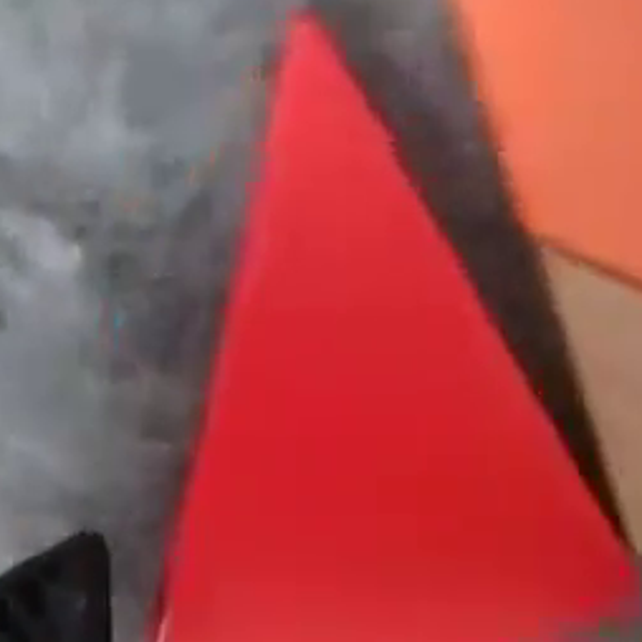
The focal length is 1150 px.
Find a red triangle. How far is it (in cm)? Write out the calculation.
Location: (390, 534)
Opposite edges: (201, 443), (618, 539)
Span in pixels = sqrt((618 - 201)^2 + (539 - 443)^2) = 428 px
True span: about 4.1 cm
Depth = focal length * true span / span in pixels = 1150 * 4.1 / 428 = 11.0 cm
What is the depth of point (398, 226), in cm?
10.1
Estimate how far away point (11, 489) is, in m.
0.124
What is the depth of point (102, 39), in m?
0.108
